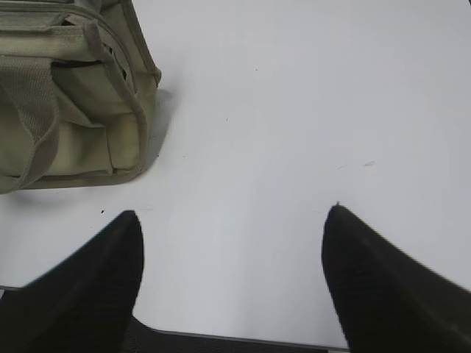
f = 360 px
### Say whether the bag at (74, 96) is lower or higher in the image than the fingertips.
In the image, the bag at (74, 96) appears higher than the fingertips.

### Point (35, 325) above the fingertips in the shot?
No.

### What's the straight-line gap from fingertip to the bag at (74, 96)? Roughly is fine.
The bag at (74, 96) is located 0.25 meters from the end effector's fingertips.

